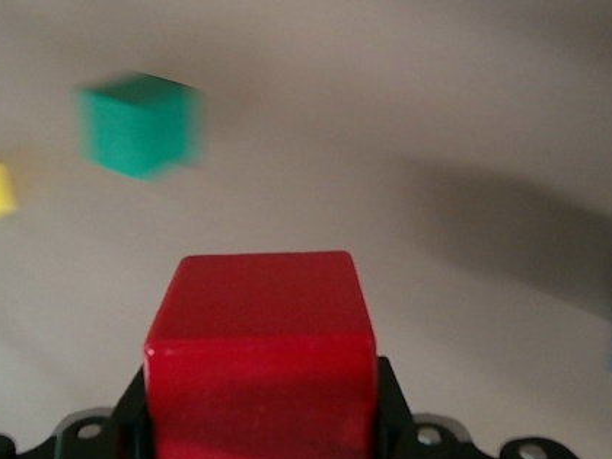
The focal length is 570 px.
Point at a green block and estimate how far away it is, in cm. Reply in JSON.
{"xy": [137, 117], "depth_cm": 32.8}
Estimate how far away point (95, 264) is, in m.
0.48
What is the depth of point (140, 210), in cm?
42.5
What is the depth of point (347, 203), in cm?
32.8
